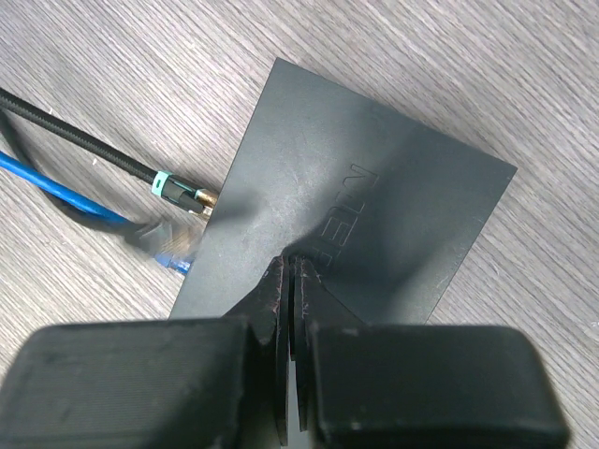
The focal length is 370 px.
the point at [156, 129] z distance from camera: 18.0 centimetres
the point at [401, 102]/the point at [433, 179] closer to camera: The point at [433, 179]
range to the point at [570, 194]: 15.2 centimetres
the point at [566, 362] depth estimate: 16.3 centimetres
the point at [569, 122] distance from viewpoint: 14.8 centimetres
